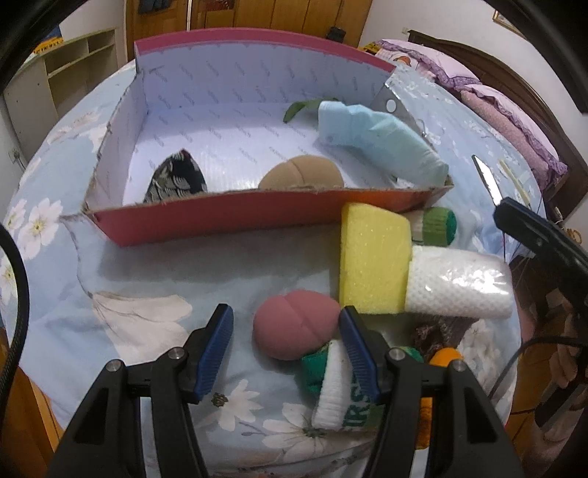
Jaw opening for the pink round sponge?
About 4.3 centimetres
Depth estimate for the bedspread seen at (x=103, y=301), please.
About 10.7 centimetres
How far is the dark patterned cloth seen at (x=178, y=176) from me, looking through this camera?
About 11.7 centimetres
